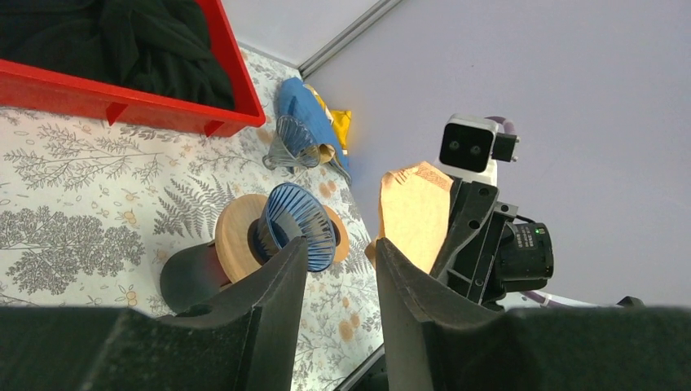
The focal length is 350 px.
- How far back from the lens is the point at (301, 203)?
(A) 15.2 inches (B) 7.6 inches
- (A) 15.2 inches
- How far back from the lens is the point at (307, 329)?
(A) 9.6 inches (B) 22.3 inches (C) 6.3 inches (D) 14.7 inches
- (B) 22.3 inches
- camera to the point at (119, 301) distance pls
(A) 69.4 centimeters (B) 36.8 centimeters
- (B) 36.8 centimeters
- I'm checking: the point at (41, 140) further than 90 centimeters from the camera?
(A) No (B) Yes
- (A) No
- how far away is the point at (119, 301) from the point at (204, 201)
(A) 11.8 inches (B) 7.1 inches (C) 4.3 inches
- (B) 7.1 inches
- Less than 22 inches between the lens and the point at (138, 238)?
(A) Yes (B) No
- (A) Yes
